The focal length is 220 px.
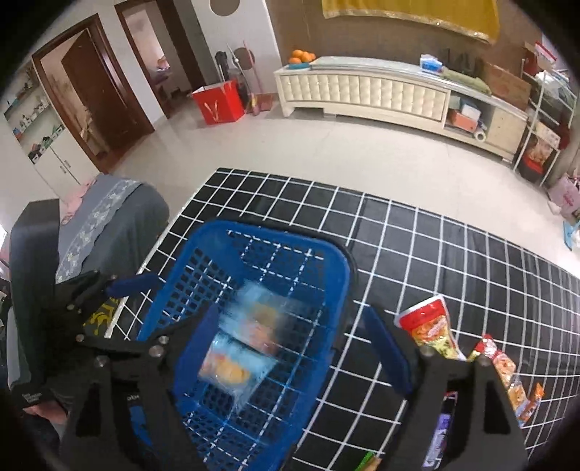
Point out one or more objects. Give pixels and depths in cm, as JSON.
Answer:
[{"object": "checked desk", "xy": [435, 254], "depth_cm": 29.7}, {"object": "red pouch", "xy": [431, 326], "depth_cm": 22.9}]

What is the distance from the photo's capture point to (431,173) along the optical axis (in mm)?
954

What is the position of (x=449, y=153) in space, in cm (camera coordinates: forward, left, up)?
(101.1, -96.8, 56.8)

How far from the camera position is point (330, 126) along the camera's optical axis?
1310 mm

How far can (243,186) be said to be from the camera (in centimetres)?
45.7

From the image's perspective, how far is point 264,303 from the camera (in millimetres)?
307

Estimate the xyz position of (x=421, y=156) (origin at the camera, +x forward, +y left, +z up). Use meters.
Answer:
(1.026, -0.735, 0.506)

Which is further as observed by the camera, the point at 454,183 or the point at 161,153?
the point at 161,153

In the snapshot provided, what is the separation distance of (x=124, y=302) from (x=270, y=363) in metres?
0.336

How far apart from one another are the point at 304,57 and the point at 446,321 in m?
1.617

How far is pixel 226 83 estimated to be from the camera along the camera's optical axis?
4.383ft

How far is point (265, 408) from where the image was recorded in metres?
0.231

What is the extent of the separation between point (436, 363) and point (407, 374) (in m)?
0.012

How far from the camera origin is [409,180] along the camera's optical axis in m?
0.954

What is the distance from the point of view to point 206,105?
151.0 cm

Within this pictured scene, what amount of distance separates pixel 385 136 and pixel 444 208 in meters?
0.614

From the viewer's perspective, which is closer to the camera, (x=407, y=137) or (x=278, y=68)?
(x=407, y=137)

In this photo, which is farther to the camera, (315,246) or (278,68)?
(278,68)
